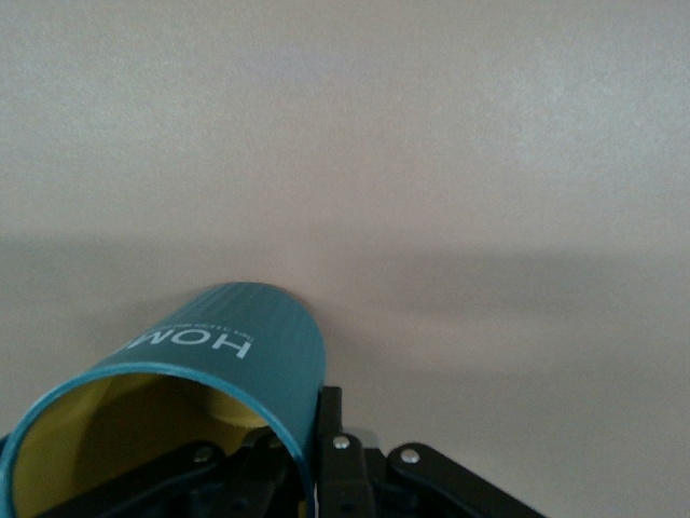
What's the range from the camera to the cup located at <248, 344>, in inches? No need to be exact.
I'd say 5in.
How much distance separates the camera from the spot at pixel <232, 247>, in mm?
About 191mm from the camera.
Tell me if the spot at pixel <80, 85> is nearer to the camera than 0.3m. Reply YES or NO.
YES.
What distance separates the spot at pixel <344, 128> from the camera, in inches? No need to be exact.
Somewhere near 7in.
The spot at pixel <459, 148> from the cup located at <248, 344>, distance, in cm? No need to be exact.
approx 13cm
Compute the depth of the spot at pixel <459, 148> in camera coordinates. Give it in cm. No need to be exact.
Roughly 19cm.
